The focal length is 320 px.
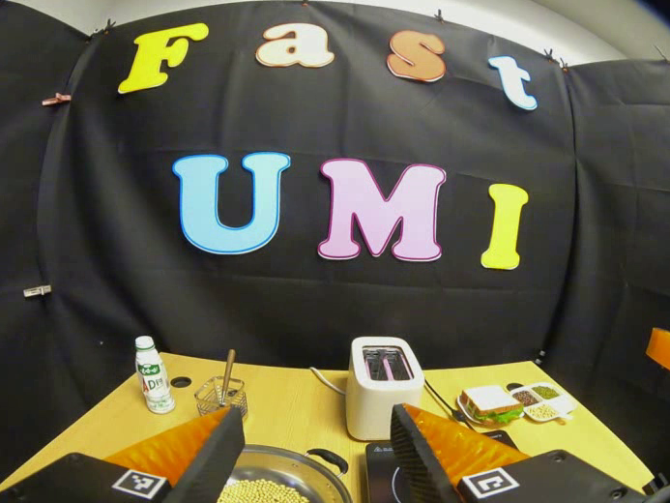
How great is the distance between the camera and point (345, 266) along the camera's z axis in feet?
2.847

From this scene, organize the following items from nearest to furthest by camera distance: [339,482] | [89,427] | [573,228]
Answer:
1. [339,482]
2. [89,427]
3. [573,228]

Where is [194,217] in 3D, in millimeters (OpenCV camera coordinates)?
(-392, -115, 804)

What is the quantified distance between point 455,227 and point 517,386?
0.538 metres

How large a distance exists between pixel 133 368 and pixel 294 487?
74.7 cm

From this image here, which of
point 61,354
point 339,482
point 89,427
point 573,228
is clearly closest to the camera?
point 339,482

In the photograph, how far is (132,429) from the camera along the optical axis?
0.416 meters

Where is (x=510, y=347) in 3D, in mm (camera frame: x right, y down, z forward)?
(638, 378, 933)

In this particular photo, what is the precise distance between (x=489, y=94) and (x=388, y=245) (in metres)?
0.714

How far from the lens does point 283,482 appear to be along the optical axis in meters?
0.351

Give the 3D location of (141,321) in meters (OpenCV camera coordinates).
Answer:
(-0.600, 0.241, 0.805)

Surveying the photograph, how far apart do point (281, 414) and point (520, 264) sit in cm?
88.5

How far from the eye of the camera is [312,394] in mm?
658

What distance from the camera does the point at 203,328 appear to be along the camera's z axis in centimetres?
83.6

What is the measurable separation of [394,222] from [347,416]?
583mm

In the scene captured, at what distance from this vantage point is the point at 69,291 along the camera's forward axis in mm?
719

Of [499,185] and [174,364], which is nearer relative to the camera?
[174,364]

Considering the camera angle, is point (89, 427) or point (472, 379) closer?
point (89, 427)

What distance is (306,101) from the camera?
0.801 metres

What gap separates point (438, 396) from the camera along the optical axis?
61.3cm

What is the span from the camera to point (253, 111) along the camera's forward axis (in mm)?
791

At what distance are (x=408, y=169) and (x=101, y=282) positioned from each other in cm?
101.5

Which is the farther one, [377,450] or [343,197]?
[343,197]
